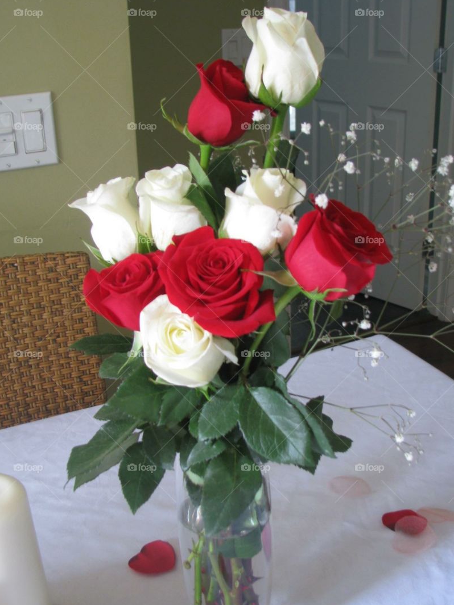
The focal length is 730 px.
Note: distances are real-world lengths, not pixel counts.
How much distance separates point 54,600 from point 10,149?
841 millimetres

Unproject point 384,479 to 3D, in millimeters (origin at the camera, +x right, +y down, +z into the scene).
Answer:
(193, 218, 894)

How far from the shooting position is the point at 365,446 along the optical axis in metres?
0.96

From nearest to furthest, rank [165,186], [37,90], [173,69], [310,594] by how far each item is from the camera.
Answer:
[165,186]
[310,594]
[37,90]
[173,69]

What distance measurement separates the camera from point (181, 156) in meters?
2.43

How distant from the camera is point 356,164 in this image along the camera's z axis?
2.87 m

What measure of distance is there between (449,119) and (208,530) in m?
2.34

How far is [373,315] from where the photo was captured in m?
2.92

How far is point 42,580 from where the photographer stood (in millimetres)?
595

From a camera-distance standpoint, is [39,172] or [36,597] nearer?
[36,597]

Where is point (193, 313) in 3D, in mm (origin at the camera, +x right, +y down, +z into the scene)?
(-23, 7, 504)

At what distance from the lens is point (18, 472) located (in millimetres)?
924

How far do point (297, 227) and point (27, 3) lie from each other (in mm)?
937

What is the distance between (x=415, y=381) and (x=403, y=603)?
0.44 meters

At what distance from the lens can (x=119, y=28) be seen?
1.33 metres

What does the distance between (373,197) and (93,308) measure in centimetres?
249

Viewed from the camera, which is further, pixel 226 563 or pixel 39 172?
pixel 39 172

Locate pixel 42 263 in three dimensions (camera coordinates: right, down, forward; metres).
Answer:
(-0.30, -0.06, 1.20)

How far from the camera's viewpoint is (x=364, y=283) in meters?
0.51

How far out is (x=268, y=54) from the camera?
56 cm

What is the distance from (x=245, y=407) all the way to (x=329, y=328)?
2.24 metres

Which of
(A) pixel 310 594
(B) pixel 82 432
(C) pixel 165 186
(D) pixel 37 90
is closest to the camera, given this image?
(C) pixel 165 186

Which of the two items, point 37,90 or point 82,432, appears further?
point 37,90
